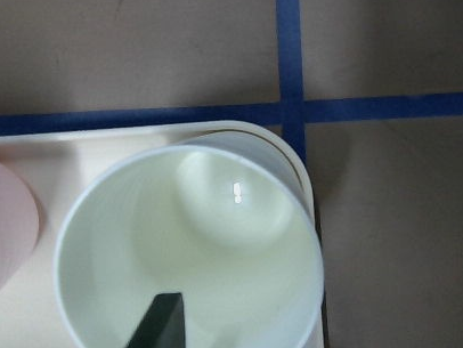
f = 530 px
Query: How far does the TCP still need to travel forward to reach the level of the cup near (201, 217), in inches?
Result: 2.9 inches forward.
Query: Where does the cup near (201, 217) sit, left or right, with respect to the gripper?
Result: It's left for the cup near (201, 217).
